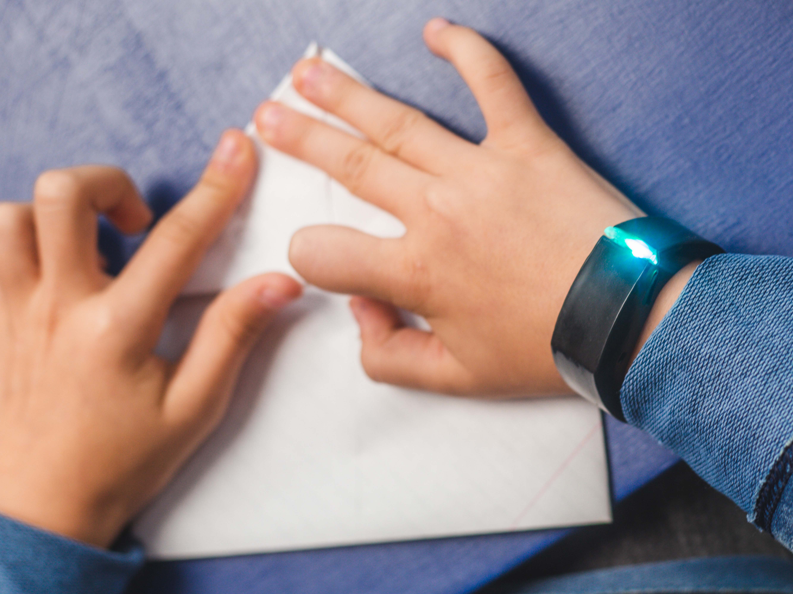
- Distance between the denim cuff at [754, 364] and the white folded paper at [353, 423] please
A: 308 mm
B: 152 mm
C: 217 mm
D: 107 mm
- B
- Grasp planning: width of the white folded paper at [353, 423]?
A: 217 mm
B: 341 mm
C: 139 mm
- C
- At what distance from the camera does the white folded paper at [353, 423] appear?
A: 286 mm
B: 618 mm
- A
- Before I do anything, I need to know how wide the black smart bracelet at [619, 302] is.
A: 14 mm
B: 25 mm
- B
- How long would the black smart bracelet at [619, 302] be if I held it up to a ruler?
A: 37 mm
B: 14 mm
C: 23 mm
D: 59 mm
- D
